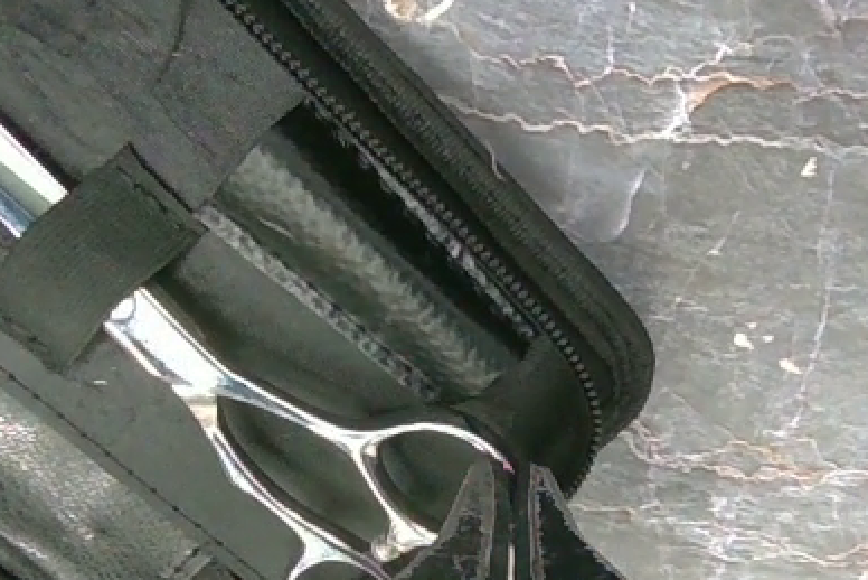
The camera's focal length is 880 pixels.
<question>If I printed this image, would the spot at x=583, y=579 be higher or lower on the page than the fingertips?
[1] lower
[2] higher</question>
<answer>1</answer>
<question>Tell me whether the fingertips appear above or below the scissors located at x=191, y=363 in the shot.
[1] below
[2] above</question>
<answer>1</answer>
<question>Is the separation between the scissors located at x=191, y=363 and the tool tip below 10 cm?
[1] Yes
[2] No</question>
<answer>1</answer>
